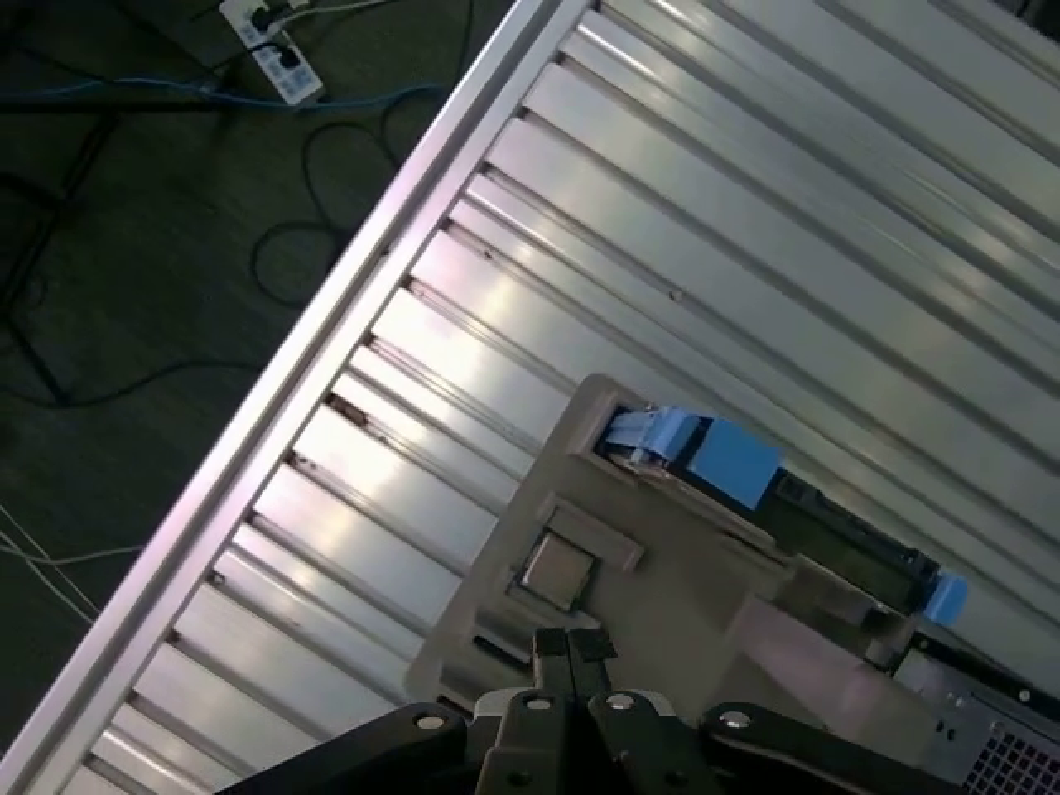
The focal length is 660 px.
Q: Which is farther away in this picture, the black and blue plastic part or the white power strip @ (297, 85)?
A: The white power strip.
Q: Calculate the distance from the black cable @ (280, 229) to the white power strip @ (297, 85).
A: About 10.3 inches.
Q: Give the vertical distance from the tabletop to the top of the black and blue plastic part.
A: About 6.5 inches.
